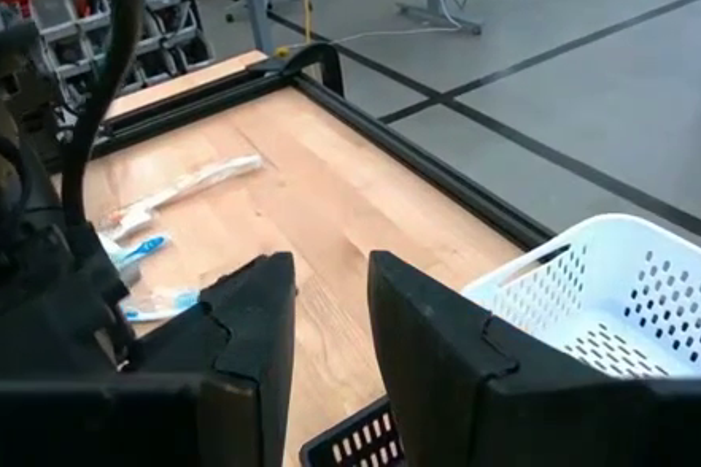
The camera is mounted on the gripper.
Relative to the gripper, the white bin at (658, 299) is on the right.
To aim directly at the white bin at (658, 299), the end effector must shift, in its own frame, down.
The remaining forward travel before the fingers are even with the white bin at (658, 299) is 18.4 centimeters.
